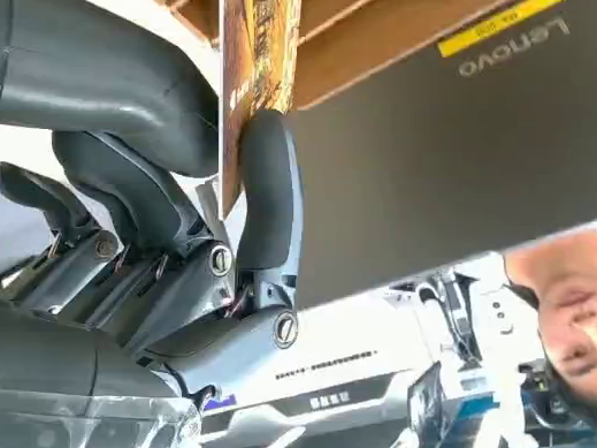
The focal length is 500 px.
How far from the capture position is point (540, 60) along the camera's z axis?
0.303 m

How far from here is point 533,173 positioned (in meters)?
0.281

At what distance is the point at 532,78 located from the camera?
30.1cm

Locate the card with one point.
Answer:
(260, 54)

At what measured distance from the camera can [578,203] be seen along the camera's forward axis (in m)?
0.264

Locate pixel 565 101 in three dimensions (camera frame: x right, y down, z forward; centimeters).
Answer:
(14.5, -6.7, 28.7)

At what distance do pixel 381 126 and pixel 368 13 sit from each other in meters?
0.119

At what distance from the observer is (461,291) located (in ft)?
7.048

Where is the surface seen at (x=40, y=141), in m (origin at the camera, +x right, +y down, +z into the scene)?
(-0.256, -0.082, 0.470)

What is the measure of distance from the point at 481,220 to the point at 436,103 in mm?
86

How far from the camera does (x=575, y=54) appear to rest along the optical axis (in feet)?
0.964

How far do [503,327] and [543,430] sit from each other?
0.493 m

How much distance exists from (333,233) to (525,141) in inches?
4.82

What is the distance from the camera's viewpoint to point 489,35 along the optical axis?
32.4 centimetres

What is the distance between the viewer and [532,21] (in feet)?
1.030
